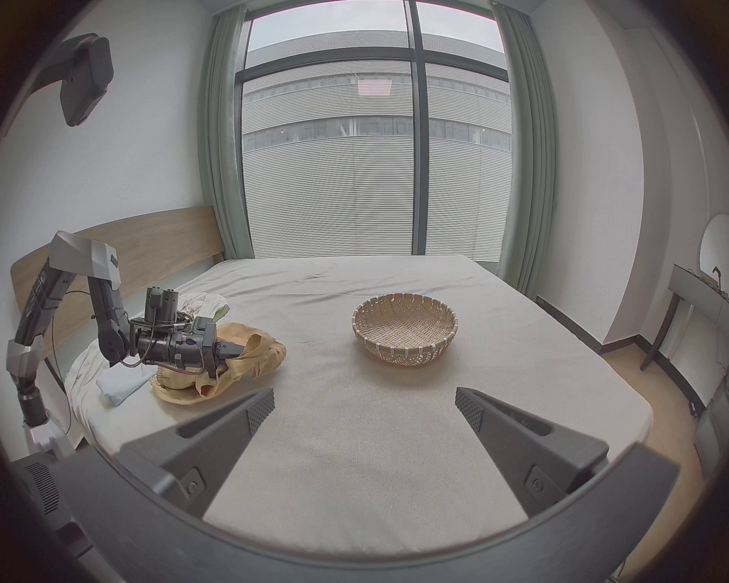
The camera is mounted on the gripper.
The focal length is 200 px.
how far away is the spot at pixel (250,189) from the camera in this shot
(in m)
Approx. 1.350 m

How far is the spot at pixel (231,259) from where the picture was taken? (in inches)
Approx. 56.1 in

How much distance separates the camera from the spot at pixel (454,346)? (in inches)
Approx. 19.1 in

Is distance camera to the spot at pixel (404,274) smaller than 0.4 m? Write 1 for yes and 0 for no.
0

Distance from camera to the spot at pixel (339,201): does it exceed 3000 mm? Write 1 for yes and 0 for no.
0

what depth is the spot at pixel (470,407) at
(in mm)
Approx. 80 mm

